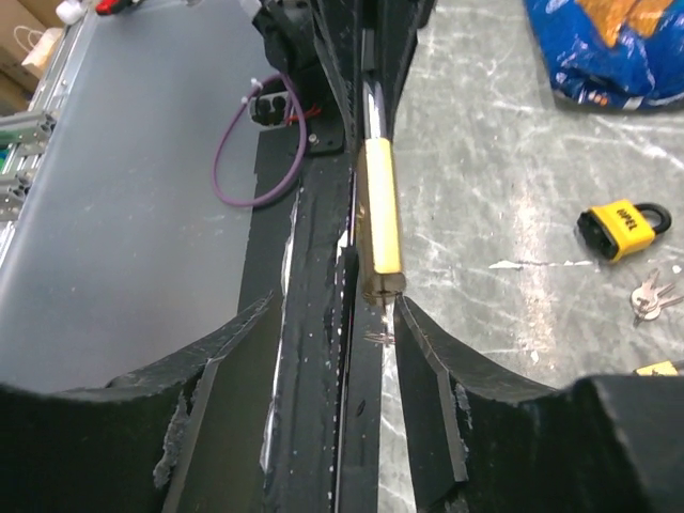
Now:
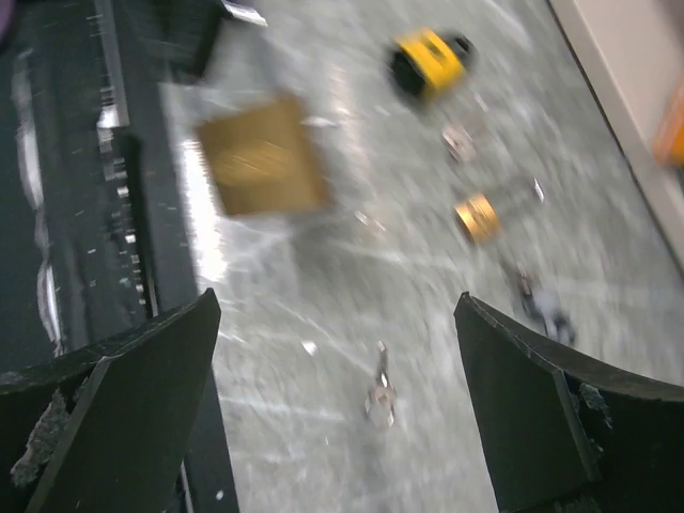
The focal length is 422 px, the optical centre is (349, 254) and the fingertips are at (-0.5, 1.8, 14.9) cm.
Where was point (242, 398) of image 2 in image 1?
[397, 491]
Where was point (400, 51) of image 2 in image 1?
[591, 215]
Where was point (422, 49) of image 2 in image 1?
[614, 215]
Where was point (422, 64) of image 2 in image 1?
[612, 229]
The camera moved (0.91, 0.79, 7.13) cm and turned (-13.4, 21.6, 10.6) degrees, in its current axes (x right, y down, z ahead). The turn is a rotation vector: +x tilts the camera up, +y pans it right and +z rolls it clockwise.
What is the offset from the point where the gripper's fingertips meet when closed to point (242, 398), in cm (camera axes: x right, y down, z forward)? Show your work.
In image 1: (397, 491)
Lens distortion: small, but the point shifts too little to triangulate reliably
Depth by eye ≈ 30.7 cm
Right of the camera = (x - centre x) × depth / focal length = (242 - 349) × 30.7 / 422 = -7.8 cm
Down from the camera = (y - centre y) × depth / focal length = (398 - 254) × 30.7 / 422 = 10.5 cm
Offset = (right, down, depth) - fingertips = (-7.8, 10.5, 30.7) - (-0.5, 1.8, 14.9) = (-7.3, 8.7, 15.8) cm
Would closing now pinch that exact spot? no
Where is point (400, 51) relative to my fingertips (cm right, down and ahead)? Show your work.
In image 1: (591, 215)
Lens distortion: small
Corrected for the turn = (591, 215) rotated by (13.4, -21.6, -10.6) degrees = (399, 95)
Parallax in y = 95 - 51 = 44 px
Pixels from centre = 95 - 254 = -159 px
Depth = (focal length × move down - pixels from centre × move ahead) / parallax = (422 × 0.79 - (-159) × 7.13) / 44 = (333.38 - (-1133.67)) / 44 = 1467.05 / 44 = 33.3 cm
Right of the camera = (x - centre x) × depth / focal length = (400 - 349) × 33.3 / 422 = 4.0 cm
Down from the camera = (y - centre y) × depth / focal length = (51 - 254) × 33.3 / 422 = -16.0 cm
Offset = (right, down, depth) - fingertips = (4.0, -16.0, 33.3) - (-0.5, 1.8, 14.9) = (4.5, -17.8, 18.4) cm
Would closing now pinch that exact spot? no
